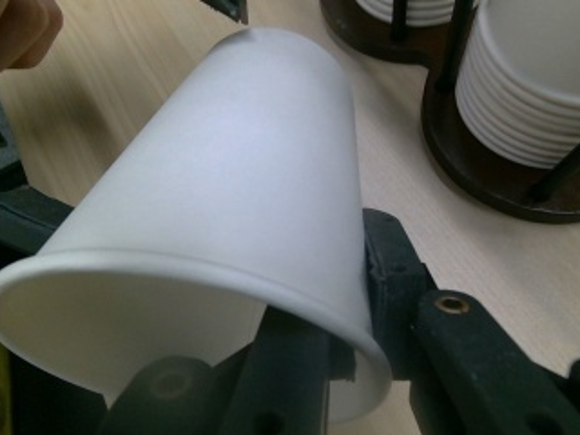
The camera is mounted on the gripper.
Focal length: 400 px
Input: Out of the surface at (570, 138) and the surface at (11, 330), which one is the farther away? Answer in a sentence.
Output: The surface at (570, 138) is the farther one.
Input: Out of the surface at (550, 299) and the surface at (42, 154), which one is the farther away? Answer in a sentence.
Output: The surface at (42, 154) is the farther one.
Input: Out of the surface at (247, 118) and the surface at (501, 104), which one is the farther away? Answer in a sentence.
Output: The surface at (501, 104) is the farther one.
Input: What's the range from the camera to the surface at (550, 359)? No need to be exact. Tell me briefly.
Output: Close to 14cm.
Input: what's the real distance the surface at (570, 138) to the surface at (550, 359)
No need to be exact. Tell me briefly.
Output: approx 8cm
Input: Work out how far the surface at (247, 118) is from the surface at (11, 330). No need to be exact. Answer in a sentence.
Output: That's roughly 5cm.
